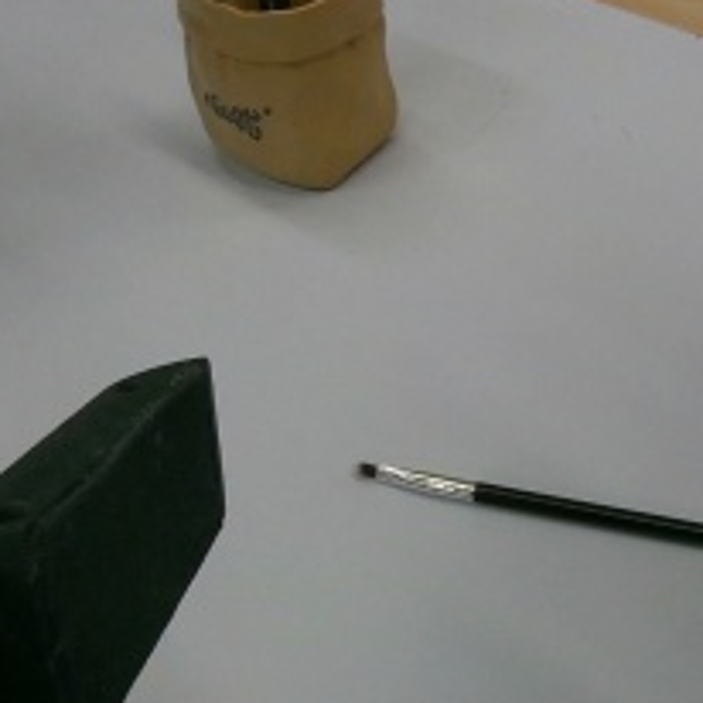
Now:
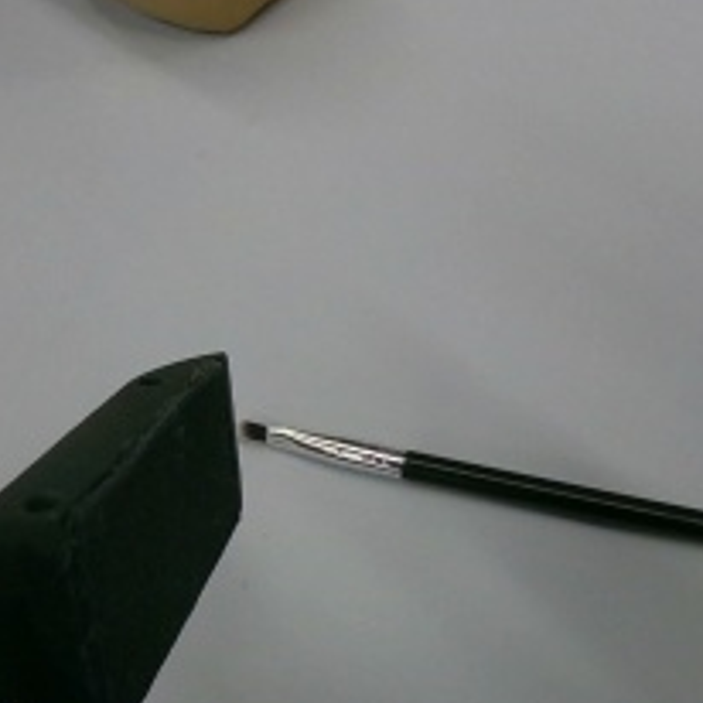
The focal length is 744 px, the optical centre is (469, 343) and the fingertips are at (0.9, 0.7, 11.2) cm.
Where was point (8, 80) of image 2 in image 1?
[165, 224]
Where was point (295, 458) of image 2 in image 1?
[394, 489]
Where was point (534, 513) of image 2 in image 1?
[582, 529]
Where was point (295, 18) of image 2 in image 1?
[376, 178]
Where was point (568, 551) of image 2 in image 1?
[604, 552]
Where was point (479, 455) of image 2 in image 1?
[533, 484]
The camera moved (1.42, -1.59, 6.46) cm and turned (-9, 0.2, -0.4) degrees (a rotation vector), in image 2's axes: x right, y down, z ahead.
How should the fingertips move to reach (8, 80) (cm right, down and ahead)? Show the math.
In image 1: (165, 224)
Lens distortion: small
With the camera's turn undone = (165, 224) rotated by (9, -0.2, 0.4) degrees = (151, 97)
Parallax in x = 151 - 8 = 143 px
Pixels from centre = 151 - 469 = -318 px
Depth = (focal length * move right - pixels from centre * move ahead) / parallax = (744 * 1.42 - (-318) * 6.46) / 143 = (1056.48 - (-2054.28)) / 143 = 3110.76 / 143 = 21.8 cm
Right of the camera ~ -13.7 cm
Down from the camera ~ -7.8 cm
Offset = (right, down, depth) - fingertips = (-13.7, -7.8, 21.8) - (0.9, 0.7, 11.2) = (-14.6, -8.5, 10.6) cm
Between the fingers? no
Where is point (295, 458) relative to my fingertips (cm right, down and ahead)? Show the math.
In image 1: (394, 489)
Lens distortion: small
With the camera's turn undone = (394, 489) rotated by (9, -0.2, 0.4) degrees = (392, 370)
Parallax in x = 392 - 295 = 97 px
Pixels from centre = 392 - 469 = -77 px
Depth = (focal length * move right - pixels from centre * move ahead) / parallax = (744 * 1.42 - (-77) * 6.46) / 97 = (1056.48 - (-497.42)) / 97 = 1553.9 / 97 = 16.0 cm
Right of the camera = (x - centre x) * depth / focal length = (295 - 469) * 16.0 / 744 = -3.7 cm
Down from the camera = (y - centre y) * depth / focal length = (458 - 343) * 16.0 / 744 = 2.5 cm
Offset = (right, down, depth) - fingertips = (-3.7, 2.5, 16.0) - (0.9, 0.7, 11.2) = (-4.6, 1.8, 4.8) cm
Between the fingers? no
